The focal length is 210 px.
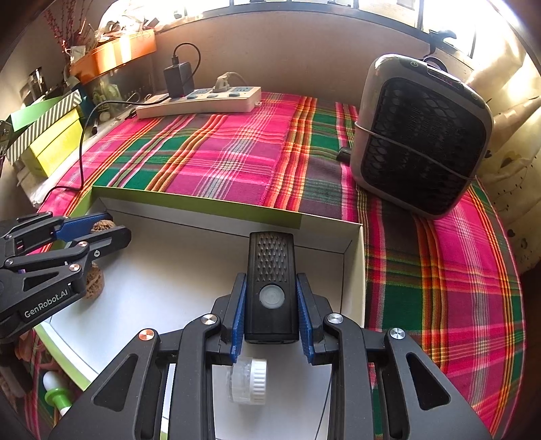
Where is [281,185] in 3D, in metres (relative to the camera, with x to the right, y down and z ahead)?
(0.012, -0.038, 0.188)

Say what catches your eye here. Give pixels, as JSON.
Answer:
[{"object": "clear bottle", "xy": [249, 381]}]

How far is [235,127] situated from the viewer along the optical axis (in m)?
0.259

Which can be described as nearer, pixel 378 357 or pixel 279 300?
pixel 378 357

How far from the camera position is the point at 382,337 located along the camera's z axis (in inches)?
2.68

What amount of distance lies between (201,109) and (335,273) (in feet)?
1.068

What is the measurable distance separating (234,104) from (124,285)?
0.952ft

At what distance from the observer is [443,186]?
12.2 centimetres

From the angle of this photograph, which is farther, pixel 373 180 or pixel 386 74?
pixel 373 180

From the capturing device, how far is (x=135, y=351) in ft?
0.175

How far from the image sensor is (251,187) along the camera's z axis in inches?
7.35

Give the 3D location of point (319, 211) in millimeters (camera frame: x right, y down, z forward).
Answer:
(42, -13, 170)

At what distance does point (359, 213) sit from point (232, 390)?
6.32 inches

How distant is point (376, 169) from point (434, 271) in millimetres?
100

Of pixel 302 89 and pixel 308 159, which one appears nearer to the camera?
pixel 308 159

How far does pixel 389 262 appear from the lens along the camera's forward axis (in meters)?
0.140

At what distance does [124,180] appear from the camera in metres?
0.202

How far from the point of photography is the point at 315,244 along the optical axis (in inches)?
5.47
